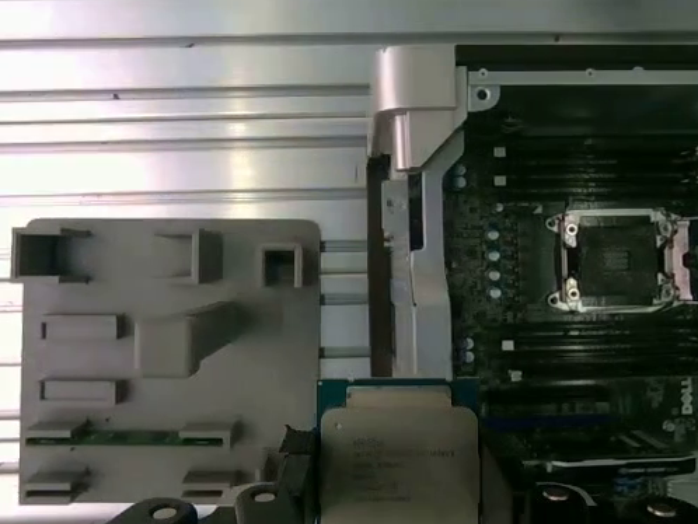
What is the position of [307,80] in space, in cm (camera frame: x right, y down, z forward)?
(-3.1, -13.9, 42.0)

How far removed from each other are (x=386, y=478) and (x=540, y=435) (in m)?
0.261

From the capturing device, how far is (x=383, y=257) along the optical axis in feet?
1.308

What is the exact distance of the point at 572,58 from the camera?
0.249m

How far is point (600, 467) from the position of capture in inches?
12.96

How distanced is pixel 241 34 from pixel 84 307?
23.7 cm

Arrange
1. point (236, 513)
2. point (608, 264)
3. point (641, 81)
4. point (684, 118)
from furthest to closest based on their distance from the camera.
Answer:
point (608, 264) > point (684, 118) > point (641, 81) > point (236, 513)

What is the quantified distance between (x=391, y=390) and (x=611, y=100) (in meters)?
0.228

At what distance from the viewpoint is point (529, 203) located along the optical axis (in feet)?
1.312

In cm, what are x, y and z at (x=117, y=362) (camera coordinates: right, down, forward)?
(-17.0, 7.4, 41.5)

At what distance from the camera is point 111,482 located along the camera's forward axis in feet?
1.362

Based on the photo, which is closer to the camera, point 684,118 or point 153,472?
point 684,118

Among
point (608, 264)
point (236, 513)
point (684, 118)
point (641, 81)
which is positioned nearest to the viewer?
point (236, 513)

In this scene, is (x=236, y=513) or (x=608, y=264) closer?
(x=236, y=513)

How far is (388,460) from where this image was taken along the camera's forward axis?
0.150 metres

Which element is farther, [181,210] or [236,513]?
[181,210]

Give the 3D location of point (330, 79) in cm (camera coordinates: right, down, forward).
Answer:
(-1.4, -14.0, 42.0)

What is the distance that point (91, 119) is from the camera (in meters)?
0.423

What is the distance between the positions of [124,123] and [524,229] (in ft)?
1.016

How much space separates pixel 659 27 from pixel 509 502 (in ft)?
1.430

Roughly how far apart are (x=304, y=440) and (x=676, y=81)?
0.770 ft

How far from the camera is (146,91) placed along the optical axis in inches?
16.62

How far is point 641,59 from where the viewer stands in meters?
0.249
